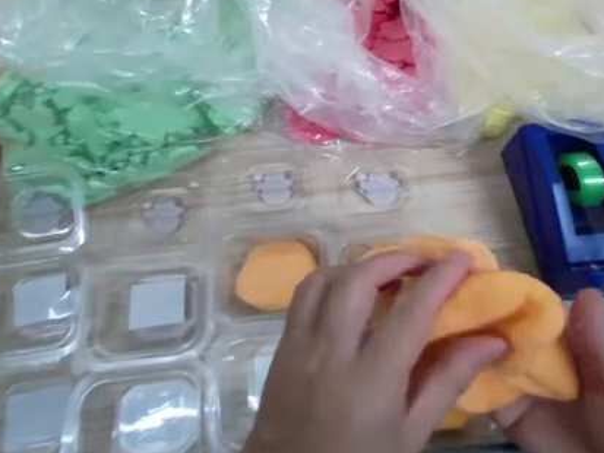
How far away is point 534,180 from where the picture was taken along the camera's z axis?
0.300 metres

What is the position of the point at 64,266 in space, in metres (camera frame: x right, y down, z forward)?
(-0.168, 0.032, 0.378)

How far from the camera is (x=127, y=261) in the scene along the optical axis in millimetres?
374

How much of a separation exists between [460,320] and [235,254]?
208 millimetres

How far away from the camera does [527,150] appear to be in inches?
11.63

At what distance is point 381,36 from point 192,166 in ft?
0.744

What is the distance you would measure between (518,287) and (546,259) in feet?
0.502

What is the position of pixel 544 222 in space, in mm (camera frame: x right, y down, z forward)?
(165, -3, 306)

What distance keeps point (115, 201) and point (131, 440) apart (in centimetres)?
21.1

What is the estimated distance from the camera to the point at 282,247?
0.364m

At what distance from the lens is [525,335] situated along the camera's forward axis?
192 mm

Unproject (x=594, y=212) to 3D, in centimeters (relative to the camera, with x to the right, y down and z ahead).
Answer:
(18.5, -1.0, 27.8)

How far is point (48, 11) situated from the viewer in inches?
12.75

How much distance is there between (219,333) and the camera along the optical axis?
343 mm

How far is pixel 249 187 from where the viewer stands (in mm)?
389

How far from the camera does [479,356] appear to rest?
0.647 ft
